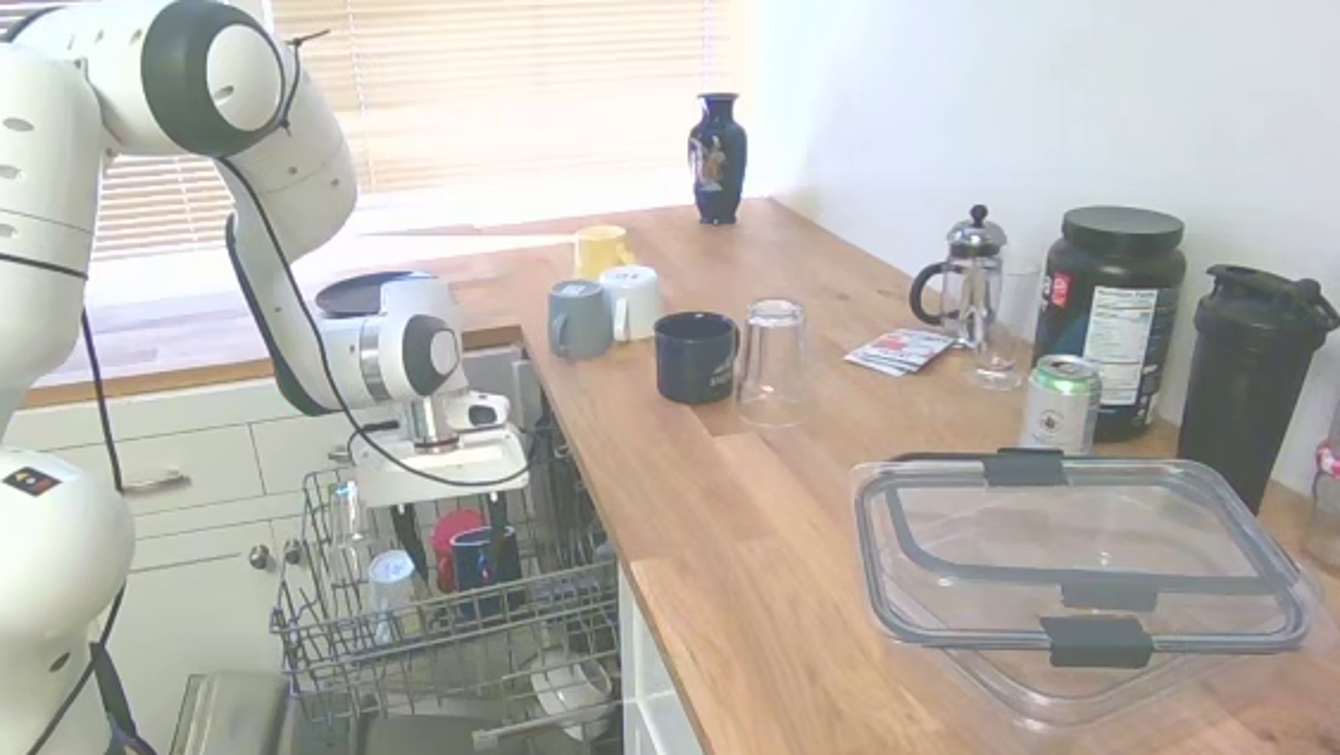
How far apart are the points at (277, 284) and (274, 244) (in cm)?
7.7
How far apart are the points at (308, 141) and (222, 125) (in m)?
0.144
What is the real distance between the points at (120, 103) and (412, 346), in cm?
38.6
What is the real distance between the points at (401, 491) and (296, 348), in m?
0.223
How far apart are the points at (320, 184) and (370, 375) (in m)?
0.231
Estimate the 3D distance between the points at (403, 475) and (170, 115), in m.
0.557
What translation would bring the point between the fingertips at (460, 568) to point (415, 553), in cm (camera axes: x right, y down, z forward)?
-5.1, -2.0, -1.3
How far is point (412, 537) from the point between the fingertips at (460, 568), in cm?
6.9
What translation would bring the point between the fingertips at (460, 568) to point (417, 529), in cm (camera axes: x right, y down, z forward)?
-4.9, -4.8, -1.3
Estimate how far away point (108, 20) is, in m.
0.617
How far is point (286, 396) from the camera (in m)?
0.970
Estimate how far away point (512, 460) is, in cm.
107.1
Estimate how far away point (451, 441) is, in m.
1.063
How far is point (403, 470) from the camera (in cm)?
107.5
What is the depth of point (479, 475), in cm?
107.4
